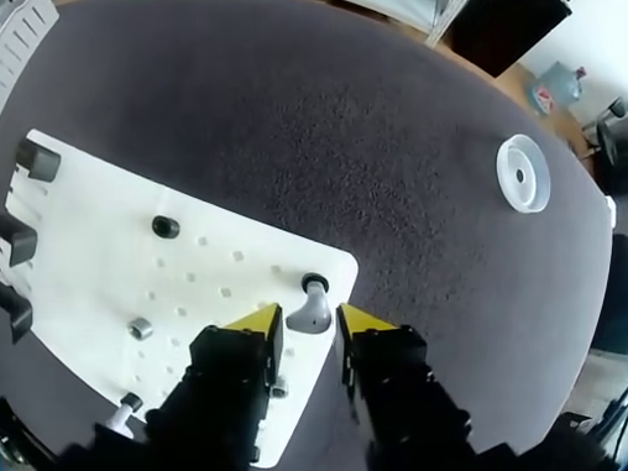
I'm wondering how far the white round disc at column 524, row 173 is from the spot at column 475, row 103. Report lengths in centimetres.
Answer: Close to 6.9 centimetres.
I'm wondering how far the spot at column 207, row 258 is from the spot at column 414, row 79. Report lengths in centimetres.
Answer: Close to 17.5 centimetres.
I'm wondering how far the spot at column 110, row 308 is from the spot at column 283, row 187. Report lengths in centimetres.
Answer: Close to 13.0 centimetres.
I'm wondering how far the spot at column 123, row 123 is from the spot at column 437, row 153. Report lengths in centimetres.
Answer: Close to 20.9 centimetres.
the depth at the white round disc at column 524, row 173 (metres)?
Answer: About 0.153 metres from the camera.
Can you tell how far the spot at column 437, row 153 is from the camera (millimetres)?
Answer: It's 147 millimetres away.
